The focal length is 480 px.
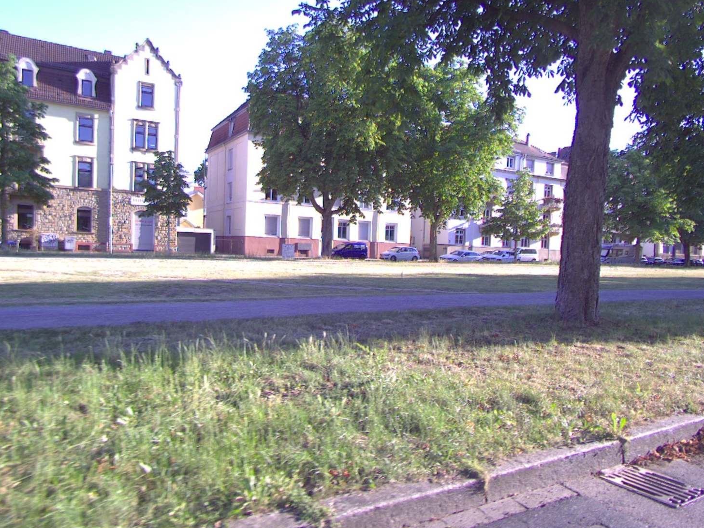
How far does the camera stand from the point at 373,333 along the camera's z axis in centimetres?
723

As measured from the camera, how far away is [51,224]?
118ft

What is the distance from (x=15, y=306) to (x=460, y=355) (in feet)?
23.7

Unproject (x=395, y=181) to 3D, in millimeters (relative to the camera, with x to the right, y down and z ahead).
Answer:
(3039, -5695, 34588)

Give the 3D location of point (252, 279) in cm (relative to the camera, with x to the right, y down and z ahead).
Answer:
(-323, 49, 1517)

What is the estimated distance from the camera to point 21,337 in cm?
562

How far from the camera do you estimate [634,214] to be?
54.9m

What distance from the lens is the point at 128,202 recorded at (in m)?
38.8

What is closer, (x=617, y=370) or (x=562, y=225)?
(x=617, y=370)

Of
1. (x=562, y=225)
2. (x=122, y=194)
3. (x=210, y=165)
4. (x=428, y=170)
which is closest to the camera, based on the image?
(x=562, y=225)

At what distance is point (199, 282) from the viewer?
13.3 m

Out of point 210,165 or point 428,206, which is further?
point 210,165

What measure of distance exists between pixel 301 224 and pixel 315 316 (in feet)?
133

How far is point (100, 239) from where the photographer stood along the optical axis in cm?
3792

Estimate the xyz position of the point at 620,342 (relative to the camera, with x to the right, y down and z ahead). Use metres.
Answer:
(3.91, 1.11, 7.35)

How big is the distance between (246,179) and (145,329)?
39.7 meters

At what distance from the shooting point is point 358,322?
7.89m

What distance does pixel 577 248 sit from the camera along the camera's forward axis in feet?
28.3

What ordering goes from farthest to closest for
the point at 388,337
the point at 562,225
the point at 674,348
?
1. the point at 562,225
2. the point at 674,348
3. the point at 388,337

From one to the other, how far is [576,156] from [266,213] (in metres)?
39.5

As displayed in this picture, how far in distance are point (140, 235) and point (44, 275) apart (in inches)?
1093

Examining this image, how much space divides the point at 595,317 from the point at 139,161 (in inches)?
1522

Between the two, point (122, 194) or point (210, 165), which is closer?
point (122, 194)
